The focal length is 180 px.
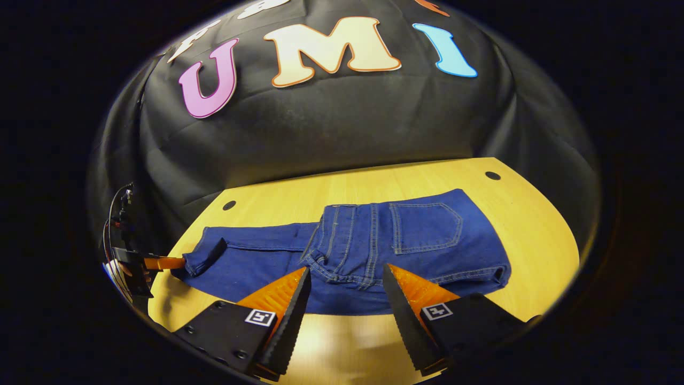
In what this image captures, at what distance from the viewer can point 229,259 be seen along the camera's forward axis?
28.5 cm

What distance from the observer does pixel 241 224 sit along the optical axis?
0.417 m

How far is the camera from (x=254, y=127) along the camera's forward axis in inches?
17.24

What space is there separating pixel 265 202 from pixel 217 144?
0.315 meters

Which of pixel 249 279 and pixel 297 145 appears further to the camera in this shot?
pixel 297 145

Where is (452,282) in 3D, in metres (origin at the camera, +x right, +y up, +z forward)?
(0.153, -0.135, 0.173)

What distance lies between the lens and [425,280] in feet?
0.342

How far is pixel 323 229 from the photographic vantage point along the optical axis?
32.2 cm

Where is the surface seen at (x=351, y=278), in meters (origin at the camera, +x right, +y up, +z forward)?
(0.012, -0.136, 0.223)

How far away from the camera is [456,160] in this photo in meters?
0.512

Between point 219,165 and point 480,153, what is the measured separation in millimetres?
1014

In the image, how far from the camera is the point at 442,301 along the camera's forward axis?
0.237 ft

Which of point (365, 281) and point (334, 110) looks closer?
point (365, 281)

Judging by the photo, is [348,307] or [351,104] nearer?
[348,307]

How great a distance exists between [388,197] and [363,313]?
30.1 centimetres

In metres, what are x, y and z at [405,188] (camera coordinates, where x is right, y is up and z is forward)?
(0.164, 0.025, 0.427)

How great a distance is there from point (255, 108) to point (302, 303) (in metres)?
0.536

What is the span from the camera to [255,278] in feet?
0.799

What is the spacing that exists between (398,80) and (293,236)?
531 millimetres

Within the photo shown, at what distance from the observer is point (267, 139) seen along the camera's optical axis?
1.547ft

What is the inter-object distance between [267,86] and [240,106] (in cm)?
11.0
